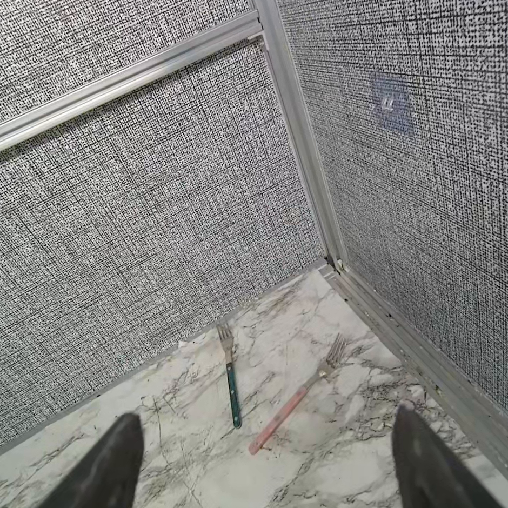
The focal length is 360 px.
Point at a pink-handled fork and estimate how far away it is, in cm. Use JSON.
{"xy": [330, 363], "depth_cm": 60.2}
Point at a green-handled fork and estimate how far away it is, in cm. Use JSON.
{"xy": [225, 336], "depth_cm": 73.4}
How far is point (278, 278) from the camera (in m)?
0.835
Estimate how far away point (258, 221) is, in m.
0.771
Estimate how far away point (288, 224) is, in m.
0.800
